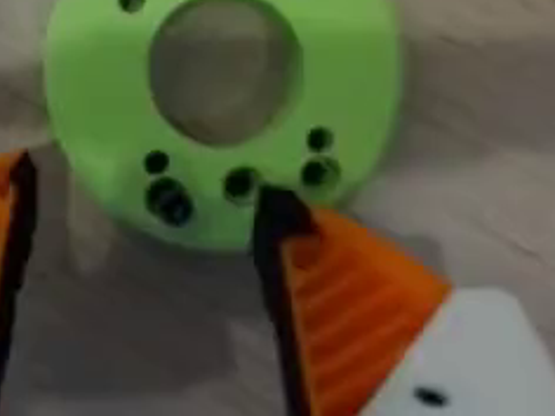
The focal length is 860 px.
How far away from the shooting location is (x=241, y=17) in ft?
0.727

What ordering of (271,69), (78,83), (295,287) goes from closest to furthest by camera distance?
(295,287), (78,83), (271,69)

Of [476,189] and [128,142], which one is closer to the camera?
[128,142]

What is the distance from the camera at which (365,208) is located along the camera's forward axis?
23.5 cm

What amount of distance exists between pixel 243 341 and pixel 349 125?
65 mm

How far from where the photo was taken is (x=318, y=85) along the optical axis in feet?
0.689

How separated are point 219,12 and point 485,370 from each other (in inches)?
4.49

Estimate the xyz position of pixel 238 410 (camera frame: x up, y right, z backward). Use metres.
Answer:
(-0.054, -0.011, -0.235)

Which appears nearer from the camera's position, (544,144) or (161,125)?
(161,125)

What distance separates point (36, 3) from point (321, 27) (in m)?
0.074

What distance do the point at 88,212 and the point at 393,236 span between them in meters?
0.081

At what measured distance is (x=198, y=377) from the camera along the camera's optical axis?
0.763ft

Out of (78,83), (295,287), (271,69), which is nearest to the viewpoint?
(295,287)

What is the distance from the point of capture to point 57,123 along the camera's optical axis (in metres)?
0.201

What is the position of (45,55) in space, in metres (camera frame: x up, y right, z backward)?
(0.037, -0.055, -0.199)

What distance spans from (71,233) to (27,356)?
0.114 ft

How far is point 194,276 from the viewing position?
230 millimetres

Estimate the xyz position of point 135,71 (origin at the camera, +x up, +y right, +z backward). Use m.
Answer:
(0.033, -0.034, -0.202)

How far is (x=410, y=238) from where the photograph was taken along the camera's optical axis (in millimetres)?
239

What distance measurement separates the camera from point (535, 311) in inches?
9.72

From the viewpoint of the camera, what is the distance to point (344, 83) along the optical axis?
21.1 cm

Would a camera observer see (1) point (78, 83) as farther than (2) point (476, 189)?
No

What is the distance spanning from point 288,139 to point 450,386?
82 millimetres
